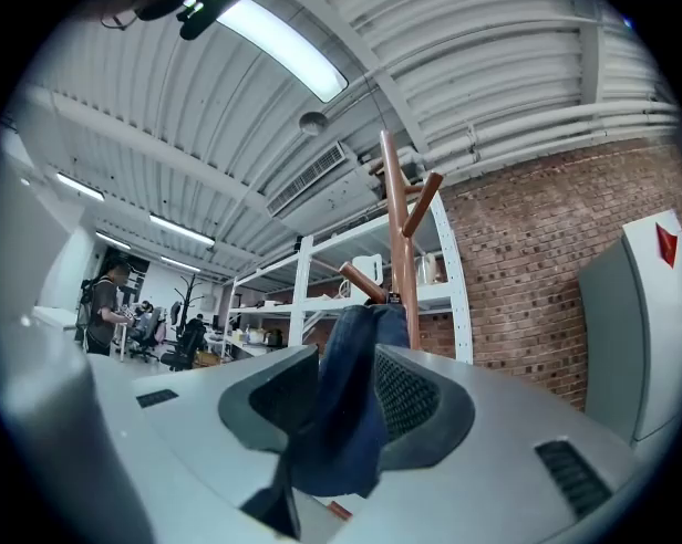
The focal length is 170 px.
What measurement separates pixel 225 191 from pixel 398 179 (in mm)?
2167

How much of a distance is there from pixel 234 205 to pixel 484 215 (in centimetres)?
298.5

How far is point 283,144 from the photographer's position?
4.149 feet

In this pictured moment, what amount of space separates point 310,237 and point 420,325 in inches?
42.74

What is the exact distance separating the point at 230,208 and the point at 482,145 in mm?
3095

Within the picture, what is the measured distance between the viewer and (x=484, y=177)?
1.053 metres

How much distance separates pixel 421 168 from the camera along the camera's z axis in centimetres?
117.9

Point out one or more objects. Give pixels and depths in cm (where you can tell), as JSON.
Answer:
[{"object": "rack pole", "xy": [396, 242], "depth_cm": 23.4}, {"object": "blue cap", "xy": [345, 419]}]

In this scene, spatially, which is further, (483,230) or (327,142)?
(327,142)

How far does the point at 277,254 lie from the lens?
309.2 cm

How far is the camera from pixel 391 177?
286 millimetres

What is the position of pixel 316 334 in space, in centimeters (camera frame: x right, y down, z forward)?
(-27.9, 70.1, 180.5)

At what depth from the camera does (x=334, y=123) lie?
114.1cm

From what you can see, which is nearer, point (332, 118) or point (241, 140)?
point (332, 118)

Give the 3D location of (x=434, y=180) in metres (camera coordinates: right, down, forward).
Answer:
(0.113, -0.110, 0.170)

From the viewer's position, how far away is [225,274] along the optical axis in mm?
4570

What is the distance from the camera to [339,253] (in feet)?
4.087

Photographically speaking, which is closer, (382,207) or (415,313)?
(415,313)
